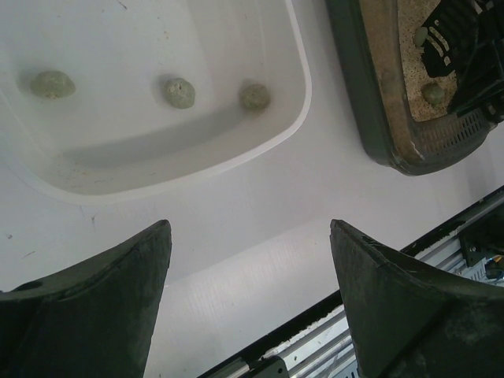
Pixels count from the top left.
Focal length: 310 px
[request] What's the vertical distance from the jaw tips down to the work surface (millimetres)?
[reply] 199 mm
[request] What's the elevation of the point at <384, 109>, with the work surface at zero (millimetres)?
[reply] 64 mm
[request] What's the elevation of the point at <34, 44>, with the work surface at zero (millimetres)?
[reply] 0 mm
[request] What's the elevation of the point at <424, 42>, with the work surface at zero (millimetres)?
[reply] 39 mm
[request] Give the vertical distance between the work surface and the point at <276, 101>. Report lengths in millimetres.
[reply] 31 mm
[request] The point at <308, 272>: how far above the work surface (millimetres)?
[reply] 0 mm
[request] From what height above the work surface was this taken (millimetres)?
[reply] 333 mm
